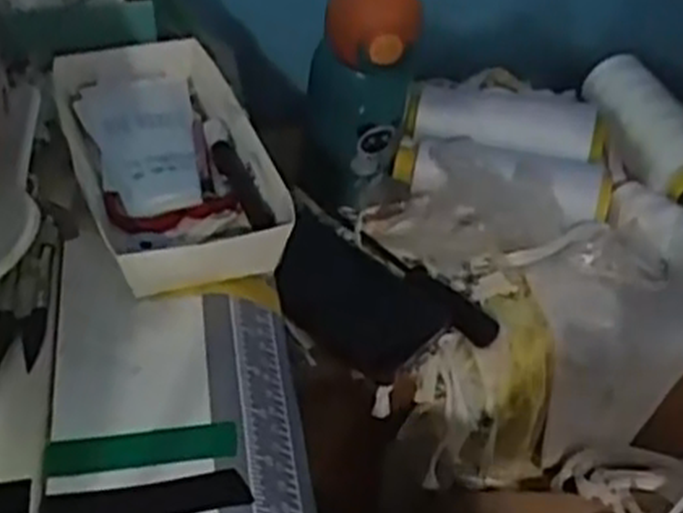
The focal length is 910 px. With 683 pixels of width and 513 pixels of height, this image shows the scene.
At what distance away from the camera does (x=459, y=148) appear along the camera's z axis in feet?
2.62

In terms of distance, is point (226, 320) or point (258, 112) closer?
point (226, 320)

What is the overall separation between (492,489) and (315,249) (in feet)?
0.87

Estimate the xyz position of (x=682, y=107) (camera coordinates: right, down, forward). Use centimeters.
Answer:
(31.1, -13.6, 83.3)

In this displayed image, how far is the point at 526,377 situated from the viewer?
69.5 centimetres

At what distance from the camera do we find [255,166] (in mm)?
487

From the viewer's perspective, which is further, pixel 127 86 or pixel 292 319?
pixel 292 319

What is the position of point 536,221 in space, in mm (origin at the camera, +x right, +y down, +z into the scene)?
(158, -28, 738)

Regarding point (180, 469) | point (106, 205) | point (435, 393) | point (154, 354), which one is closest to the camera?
point (180, 469)

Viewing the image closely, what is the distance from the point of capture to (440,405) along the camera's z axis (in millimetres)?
653

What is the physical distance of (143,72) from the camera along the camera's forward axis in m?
0.56

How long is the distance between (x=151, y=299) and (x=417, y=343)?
288 millimetres

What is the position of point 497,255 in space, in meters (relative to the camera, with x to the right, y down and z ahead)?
(0.123, -0.001, 0.720)

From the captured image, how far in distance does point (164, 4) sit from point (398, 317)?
0.909 ft

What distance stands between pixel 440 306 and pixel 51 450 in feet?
1.21

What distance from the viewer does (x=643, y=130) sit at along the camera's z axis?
2.795 feet

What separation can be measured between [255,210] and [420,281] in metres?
0.26

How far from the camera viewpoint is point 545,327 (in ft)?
2.28

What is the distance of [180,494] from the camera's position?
356 mm

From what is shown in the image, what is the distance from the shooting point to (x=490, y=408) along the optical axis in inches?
26.92

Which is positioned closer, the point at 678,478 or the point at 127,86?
the point at 127,86

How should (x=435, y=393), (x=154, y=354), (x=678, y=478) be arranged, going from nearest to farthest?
(x=154, y=354), (x=435, y=393), (x=678, y=478)

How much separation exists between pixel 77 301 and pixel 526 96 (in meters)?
0.59
